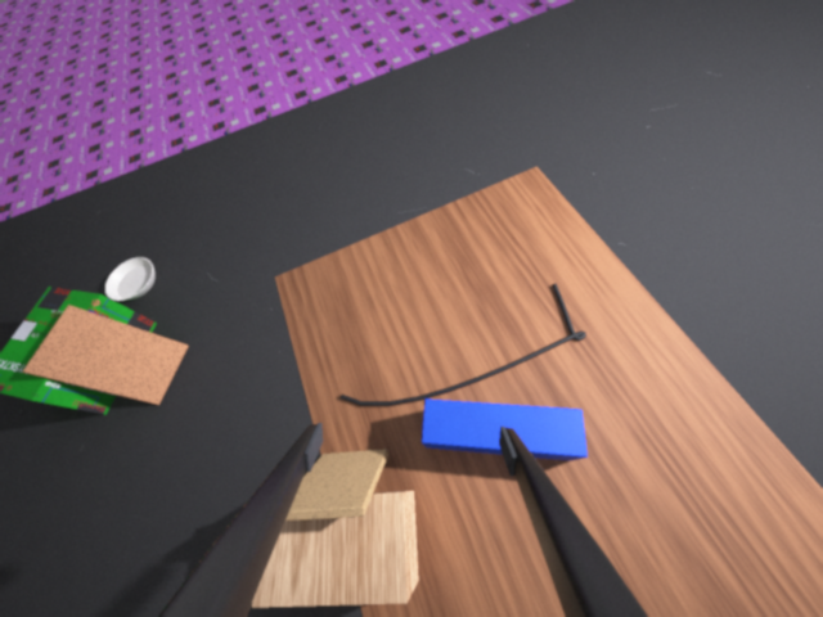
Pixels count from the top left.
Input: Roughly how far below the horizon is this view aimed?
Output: 62°.
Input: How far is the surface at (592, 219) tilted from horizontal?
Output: 1°.
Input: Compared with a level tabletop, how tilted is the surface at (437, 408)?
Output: 1°.
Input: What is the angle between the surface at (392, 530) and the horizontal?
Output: 0°.
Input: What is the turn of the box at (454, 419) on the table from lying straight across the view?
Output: 5°.
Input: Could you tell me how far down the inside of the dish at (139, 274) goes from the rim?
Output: 0.8 centimetres.
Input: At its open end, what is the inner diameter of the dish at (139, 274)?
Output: 5.2 centimetres.
